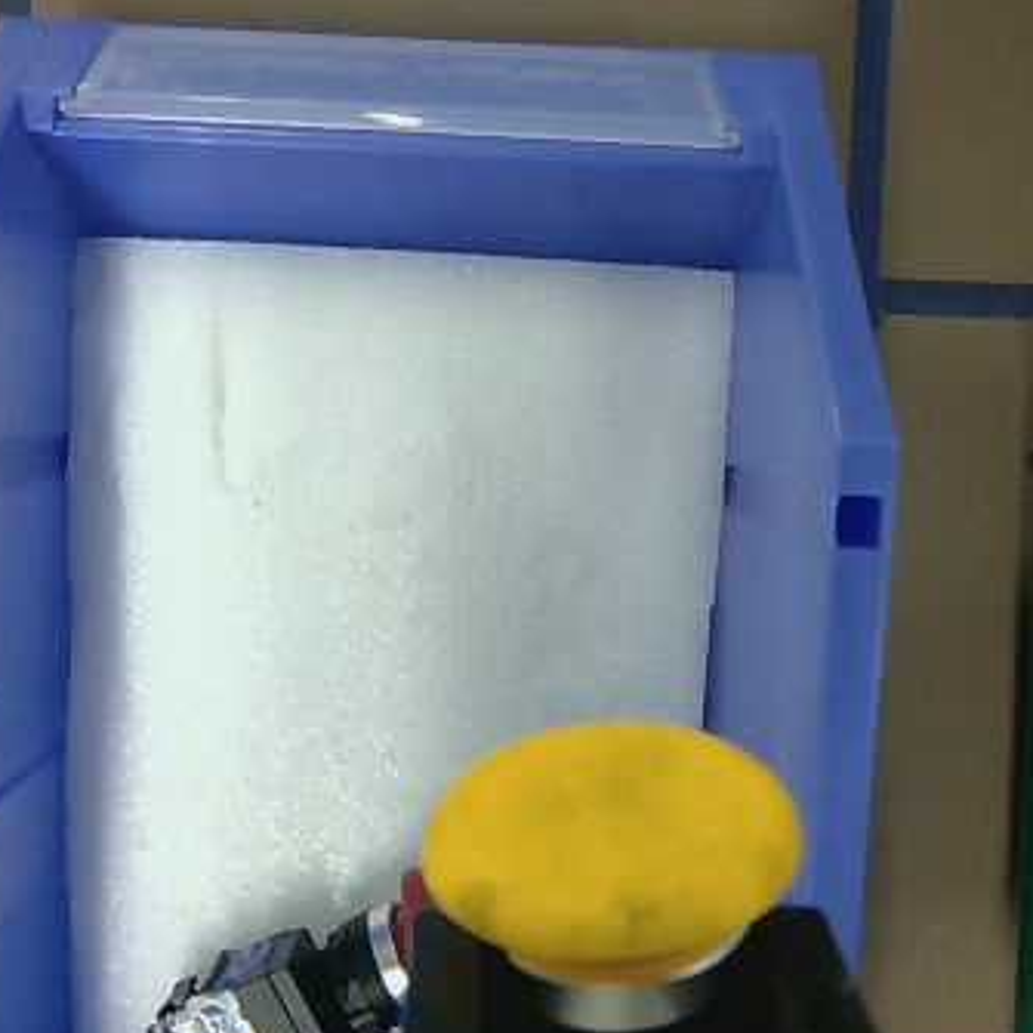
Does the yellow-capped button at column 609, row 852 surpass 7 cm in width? Nope.
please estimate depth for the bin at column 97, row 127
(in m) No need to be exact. Roughly 0.34 m.
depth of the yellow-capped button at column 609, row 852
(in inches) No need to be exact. Roughly 6 in.
